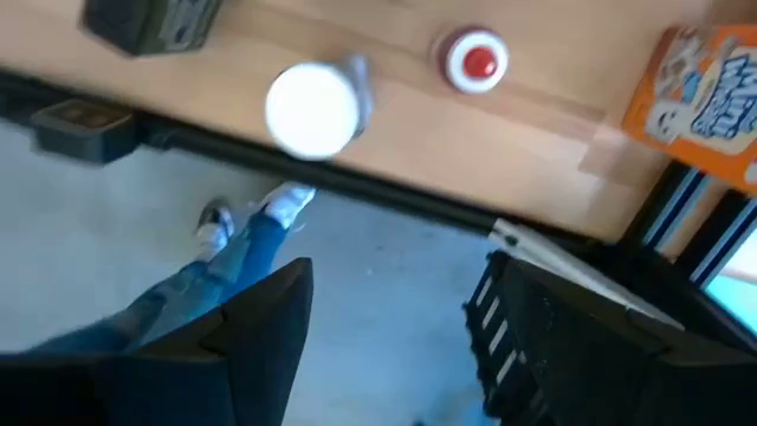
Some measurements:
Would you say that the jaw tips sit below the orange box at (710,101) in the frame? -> yes
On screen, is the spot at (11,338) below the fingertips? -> yes
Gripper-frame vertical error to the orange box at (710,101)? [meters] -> 0.038 up
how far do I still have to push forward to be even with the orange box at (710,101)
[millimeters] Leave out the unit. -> 124
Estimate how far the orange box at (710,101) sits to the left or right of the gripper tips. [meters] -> 0.174 to the right
